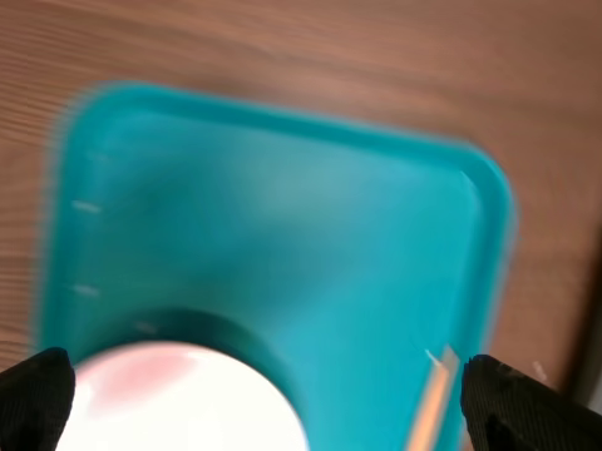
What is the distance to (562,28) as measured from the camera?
30.2cm

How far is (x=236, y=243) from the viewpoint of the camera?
0.275 meters

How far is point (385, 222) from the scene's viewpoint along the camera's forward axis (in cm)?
29.2

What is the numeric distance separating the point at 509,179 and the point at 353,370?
7.09 inches

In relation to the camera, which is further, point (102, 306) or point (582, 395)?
point (582, 395)

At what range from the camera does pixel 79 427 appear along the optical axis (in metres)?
0.254

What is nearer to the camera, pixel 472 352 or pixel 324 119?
pixel 324 119

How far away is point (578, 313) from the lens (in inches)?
13.01

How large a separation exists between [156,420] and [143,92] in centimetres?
21.7

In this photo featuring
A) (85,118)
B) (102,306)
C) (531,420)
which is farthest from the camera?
(102,306)

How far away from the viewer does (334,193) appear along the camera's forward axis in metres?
0.283

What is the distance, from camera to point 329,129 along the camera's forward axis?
0.271m

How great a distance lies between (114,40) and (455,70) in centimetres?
22.9

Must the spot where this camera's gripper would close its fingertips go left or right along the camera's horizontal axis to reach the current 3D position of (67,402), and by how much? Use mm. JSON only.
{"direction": "left", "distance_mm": 45}

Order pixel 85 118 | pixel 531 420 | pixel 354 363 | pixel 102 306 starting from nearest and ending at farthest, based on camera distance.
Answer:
pixel 531 420, pixel 85 118, pixel 102 306, pixel 354 363

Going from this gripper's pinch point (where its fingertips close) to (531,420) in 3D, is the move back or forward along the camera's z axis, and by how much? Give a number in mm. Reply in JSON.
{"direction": "back", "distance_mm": 20}

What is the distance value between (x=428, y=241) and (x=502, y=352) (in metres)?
0.110

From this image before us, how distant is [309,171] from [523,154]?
6.28 inches

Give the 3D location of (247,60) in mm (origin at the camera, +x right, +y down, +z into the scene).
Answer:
(-35, -108, 265)

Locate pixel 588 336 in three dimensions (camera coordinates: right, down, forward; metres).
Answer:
(0.221, 0.086, 0.329)

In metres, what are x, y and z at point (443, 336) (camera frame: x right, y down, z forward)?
(0.105, 0.083, 0.310)

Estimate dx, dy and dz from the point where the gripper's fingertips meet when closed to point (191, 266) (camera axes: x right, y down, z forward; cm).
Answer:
(-6.6, -0.6, 17.6)

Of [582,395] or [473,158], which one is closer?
[473,158]

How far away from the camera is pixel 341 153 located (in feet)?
0.919

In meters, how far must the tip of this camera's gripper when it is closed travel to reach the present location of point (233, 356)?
0.201

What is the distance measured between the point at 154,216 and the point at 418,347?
0.695ft

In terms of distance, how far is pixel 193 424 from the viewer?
0.276 metres
